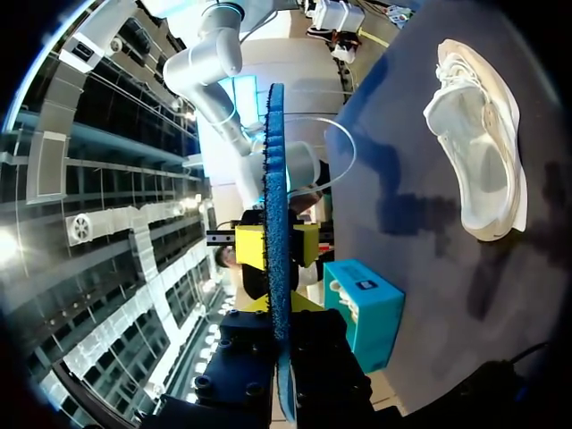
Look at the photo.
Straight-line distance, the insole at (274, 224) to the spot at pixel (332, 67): 284 centimeters.
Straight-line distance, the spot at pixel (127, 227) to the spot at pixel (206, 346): 440 centimeters.
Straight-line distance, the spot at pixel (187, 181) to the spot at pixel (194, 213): 123 centimeters.
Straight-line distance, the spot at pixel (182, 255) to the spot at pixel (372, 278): 609 centimeters.
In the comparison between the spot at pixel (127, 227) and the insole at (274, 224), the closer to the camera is the insole at (274, 224).
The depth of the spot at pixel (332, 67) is 190 centimeters.
